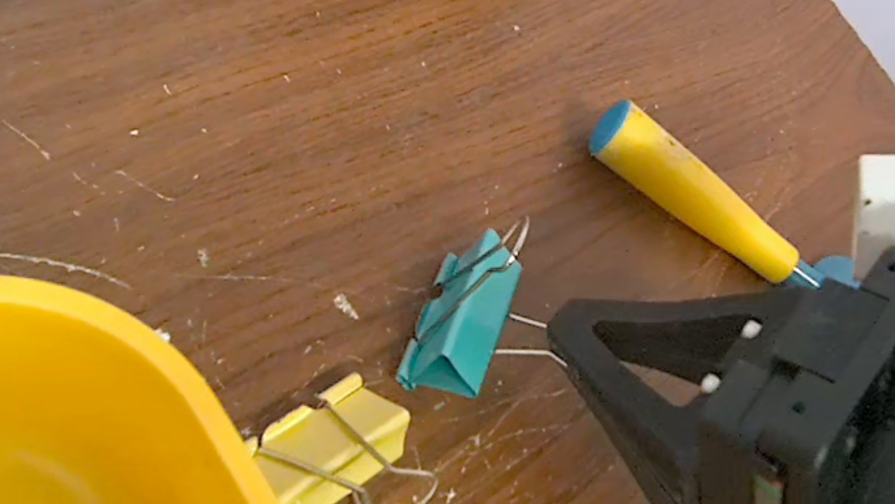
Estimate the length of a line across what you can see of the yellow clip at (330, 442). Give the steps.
Real size ≈ 2.7 cm
Edges: (304, 406), (361, 487)
Apparent size = √((361 − 304)² + (487 − 406)²) = 99 px
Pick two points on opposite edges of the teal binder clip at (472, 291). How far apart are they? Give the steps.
Real size ≈ 6.0 cm
Edges: (435, 389), (496, 232)
Apparent size = √((496 − 435)² + (389 − 232)²) = 168 px
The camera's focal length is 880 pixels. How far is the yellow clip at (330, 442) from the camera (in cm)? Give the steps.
Distance = focal length × real size ÷ apparent size = 880 × 2.7 ÷ 99 = 24.0 cm
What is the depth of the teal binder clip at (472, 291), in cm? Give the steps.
Distance = focal length × real size ÷ apparent size = 880 × 6.0 ÷ 168 = 31.4 cm
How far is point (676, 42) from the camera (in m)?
0.432
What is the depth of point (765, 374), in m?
0.200
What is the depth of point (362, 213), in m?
0.301
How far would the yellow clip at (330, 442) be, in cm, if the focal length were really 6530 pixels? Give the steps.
Distance = focal length × real size ÷ apparent size = 6530 × 2.7 ÷ 99 = 178.1 cm
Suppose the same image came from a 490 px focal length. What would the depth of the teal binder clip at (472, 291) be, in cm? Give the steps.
Distance = focal length × real size ÷ apparent size = 490 × 6.0 ÷ 168 = 17.5 cm
